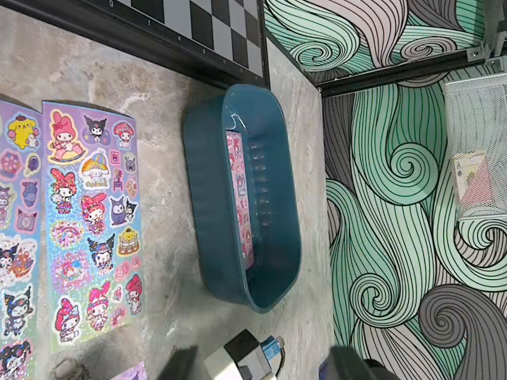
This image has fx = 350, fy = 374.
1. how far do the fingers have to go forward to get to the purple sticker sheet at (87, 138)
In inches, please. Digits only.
7.9
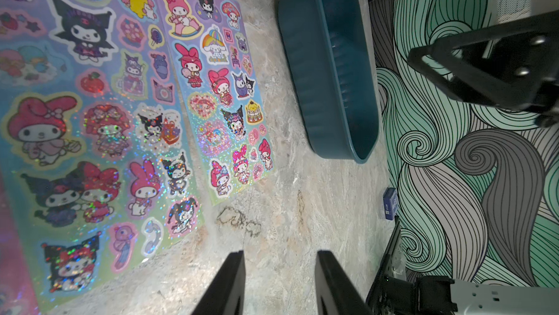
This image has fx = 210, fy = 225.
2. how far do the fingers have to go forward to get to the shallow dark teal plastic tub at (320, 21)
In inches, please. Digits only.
7.9
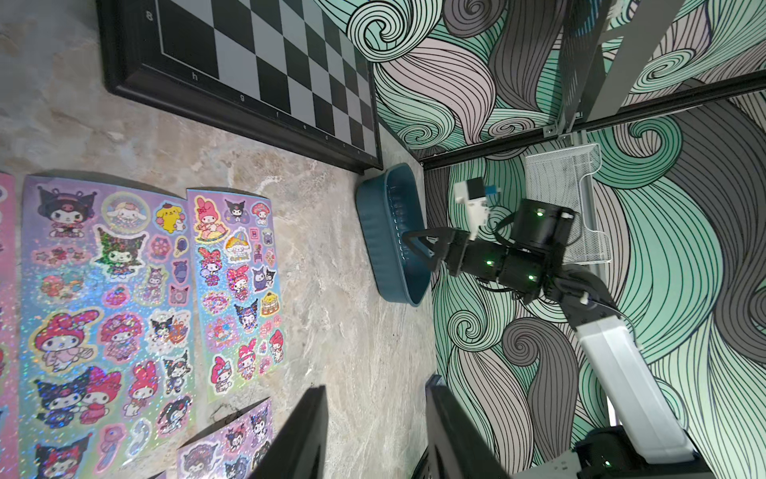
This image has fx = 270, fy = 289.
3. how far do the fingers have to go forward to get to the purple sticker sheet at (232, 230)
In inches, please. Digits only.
6.9
